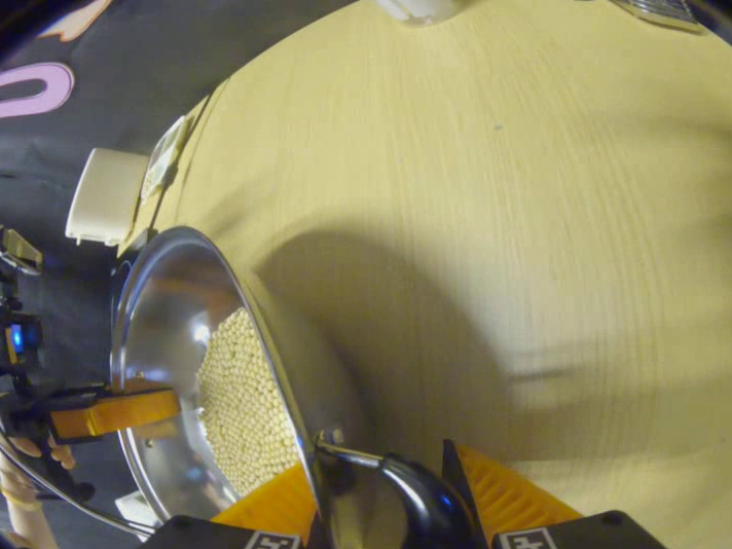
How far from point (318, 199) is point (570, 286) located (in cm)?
15.8

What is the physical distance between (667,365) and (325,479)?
13.6 cm

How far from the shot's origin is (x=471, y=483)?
87mm

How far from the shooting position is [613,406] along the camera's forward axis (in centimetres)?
9.3

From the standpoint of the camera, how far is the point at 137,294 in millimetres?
219

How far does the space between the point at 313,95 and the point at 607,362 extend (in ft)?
0.95

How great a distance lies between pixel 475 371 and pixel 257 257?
179mm

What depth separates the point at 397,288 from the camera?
163 millimetres

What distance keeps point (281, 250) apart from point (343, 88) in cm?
14.9

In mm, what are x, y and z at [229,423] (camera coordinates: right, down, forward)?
(-114, 132, 226)

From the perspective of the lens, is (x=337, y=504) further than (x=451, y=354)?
No

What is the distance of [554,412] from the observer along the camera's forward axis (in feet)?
0.35

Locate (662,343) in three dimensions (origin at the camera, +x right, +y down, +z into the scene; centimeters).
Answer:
(11.3, 2.6, 8.6)

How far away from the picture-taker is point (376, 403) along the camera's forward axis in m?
0.16

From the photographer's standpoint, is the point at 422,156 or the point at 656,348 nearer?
the point at 656,348

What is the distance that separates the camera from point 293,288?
8.22 inches

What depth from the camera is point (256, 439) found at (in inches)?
8.06

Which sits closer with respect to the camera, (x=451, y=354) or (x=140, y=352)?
(x=451, y=354)

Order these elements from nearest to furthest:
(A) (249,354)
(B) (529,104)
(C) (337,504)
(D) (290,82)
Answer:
1. (C) (337,504)
2. (B) (529,104)
3. (A) (249,354)
4. (D) (290,82)

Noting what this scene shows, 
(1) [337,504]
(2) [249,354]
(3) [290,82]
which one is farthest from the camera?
(3) [290,82]

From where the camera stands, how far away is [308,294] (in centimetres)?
20.0

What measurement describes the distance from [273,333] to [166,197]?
1.434 feet

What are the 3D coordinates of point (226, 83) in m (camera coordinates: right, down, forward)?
(-0.213, -0.330, 0.384)
